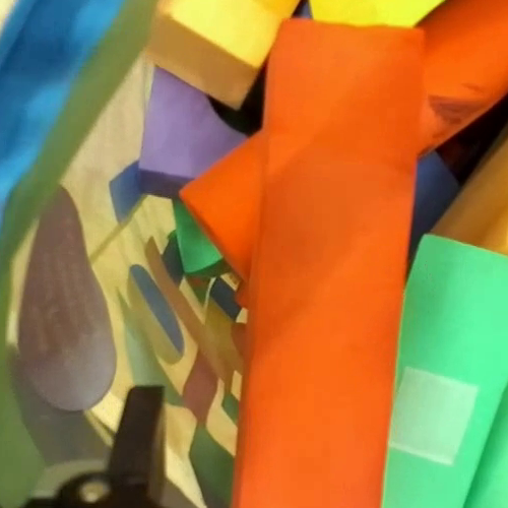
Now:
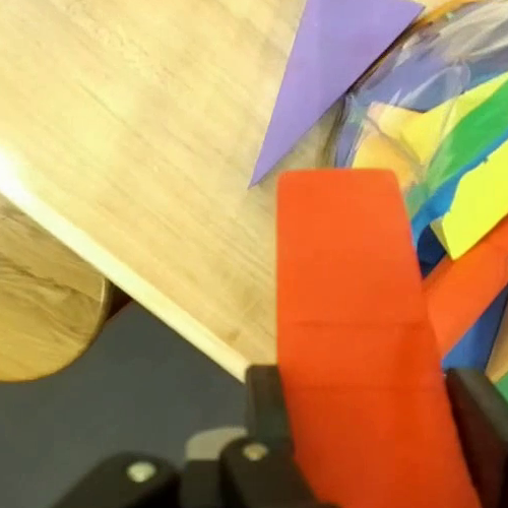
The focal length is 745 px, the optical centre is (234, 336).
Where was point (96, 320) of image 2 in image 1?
out of view
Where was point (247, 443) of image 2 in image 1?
on the gripper
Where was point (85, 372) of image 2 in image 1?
out of view
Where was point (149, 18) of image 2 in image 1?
out of view
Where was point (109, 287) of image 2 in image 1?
out of view
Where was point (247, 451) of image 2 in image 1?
on the gripper
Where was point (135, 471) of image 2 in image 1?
on the gripper
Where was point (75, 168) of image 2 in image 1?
out of view
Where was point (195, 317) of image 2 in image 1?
out of view
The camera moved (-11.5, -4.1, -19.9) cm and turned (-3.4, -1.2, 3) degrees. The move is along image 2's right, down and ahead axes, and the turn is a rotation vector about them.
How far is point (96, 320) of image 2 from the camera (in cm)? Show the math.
Same point in image 1: out of view, so can't triangulate
Depth ~ 101.1 cm
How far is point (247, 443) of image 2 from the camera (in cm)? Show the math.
Same point in image 1: it moves with the camera, so can't triangulate
Depth ~ 12.6 cm
